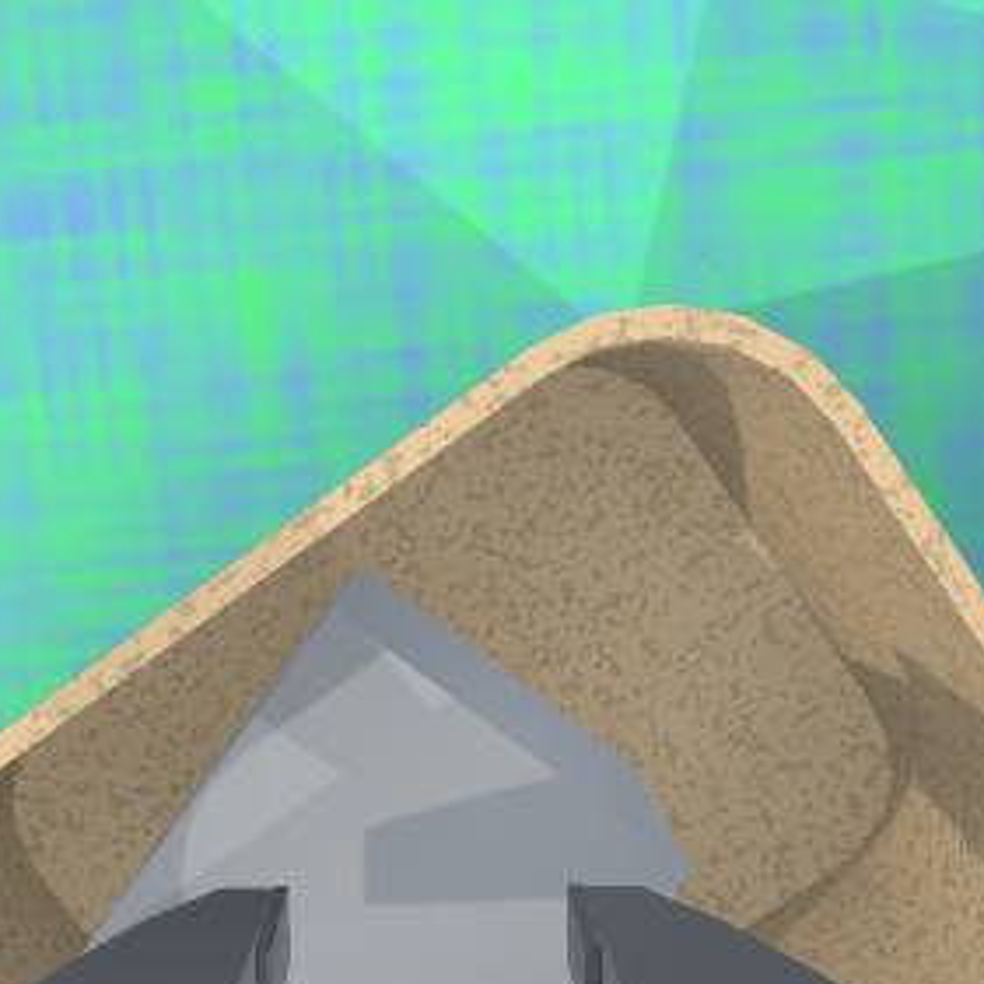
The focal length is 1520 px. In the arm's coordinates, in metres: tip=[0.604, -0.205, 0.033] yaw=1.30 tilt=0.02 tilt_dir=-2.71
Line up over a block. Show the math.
Block: pixel (407, 873)
Where the gripper would land: (429, 882)
Gap right in the picture ≈ -0.002 m
Gap up in the picture ≈ 0.001 m
Picture right, in the arm's axes = (cos(yaw), sin(yaw)) = (cos(1.30), sin(1.30)) = (0.267, 0.964)
Picture up, in the arm's axes = (-sin(yaw), cos(yaw)) = (-0.964, 0.267)
Move = gap right × picture right + gap up × picture up = -0.002 × (0.267, 0.964) + 0.001 × (-0.964, 0.267) = (-0.001, -0.002) m
Goal = tip + move = (0.604, -0.205) + (-0.001, -0.002) = (0.603, -0.207) m
Length of the move = √((-0.001)² + (-0.002)²) = 0.002 m
Lined up before the move (within 0.02 m)? 0.002 < 0.02, so yes
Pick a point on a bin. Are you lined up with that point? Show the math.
Bin: pixel (660, 660)
Where the gripper would land: (429, 882)
Gap right in the picture ≈ 0.032 m
Gap up in the picture ≈ 0.016 m
Picture right, in the arm's axes = (cos(yaw), sin(yaw)) = (cos(1.30), sin(1.30)) = (0.267, 0.964)
Picture up, in the arm's axes = (-sin(yaw), cos(yaw)) = (-0.964, 0.267)
Move = gap right × picture right + gap up × picture up = 0.032 × (0.267, 0.964) + 0.016 × (-0.964, 0.267) = (-0.007, 0.035) m
Goal = tip + move = (0.604, -0.205) + (-0.007, 0.035) = (0.597, -0.170) m
Length of the move = √((-0.007)² + 0.035²) = 0.036 m
Lined up (within 0.02 m)? 0.036 ≥ 0.02, so no
